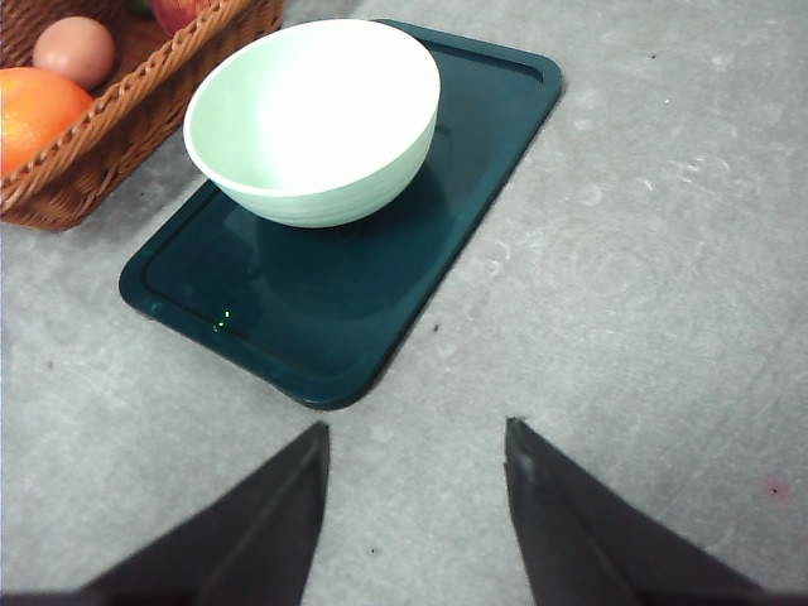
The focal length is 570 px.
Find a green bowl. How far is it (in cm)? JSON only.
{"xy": [309, 126], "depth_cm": 34.6}
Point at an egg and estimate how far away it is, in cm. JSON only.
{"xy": [73, 49], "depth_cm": 37.9}
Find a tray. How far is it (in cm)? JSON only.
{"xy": [309, 308], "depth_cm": 29.7}
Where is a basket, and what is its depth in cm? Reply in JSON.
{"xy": [66, 182], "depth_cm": 32.1}
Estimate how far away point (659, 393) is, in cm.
25.6
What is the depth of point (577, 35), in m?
0.391
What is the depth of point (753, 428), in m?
0.244
